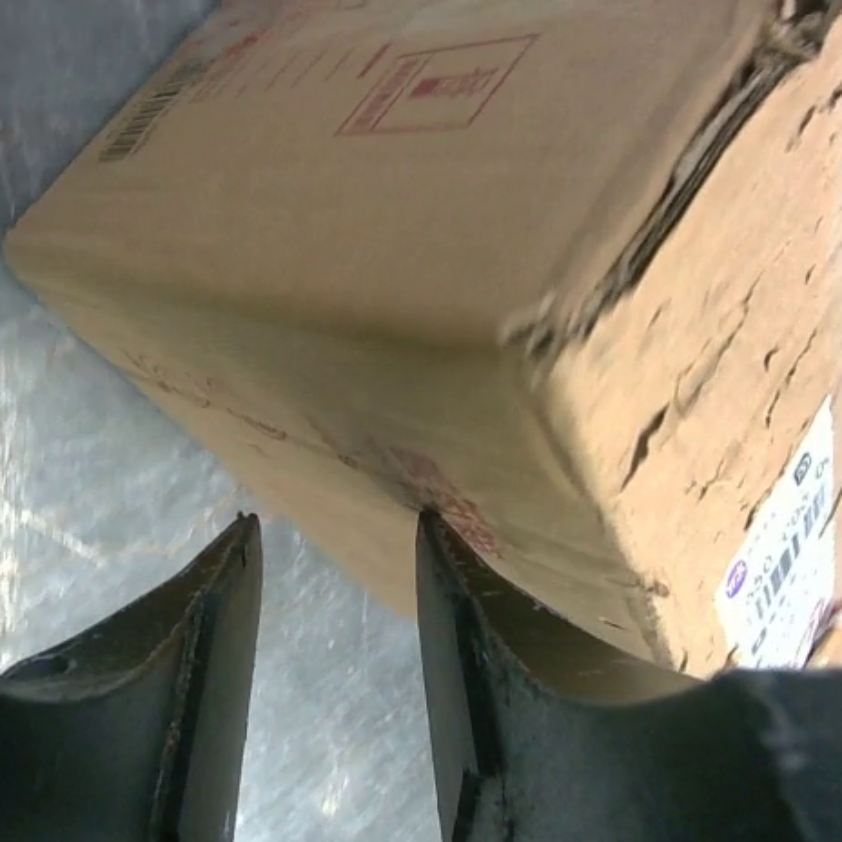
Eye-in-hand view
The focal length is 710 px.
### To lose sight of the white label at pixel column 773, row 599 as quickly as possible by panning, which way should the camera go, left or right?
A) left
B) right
A

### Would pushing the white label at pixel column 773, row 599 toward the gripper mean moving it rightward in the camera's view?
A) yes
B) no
B

